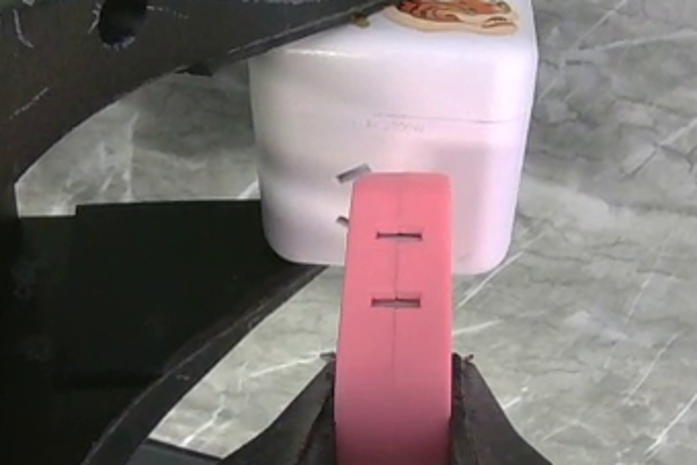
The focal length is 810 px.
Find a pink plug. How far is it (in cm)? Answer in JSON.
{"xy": [396, 312], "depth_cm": 13.0}
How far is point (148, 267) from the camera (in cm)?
18.2
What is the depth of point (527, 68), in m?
0.15
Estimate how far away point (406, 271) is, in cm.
13.6
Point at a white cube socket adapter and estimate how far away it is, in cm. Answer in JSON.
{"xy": [419, 87], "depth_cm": 15.5}
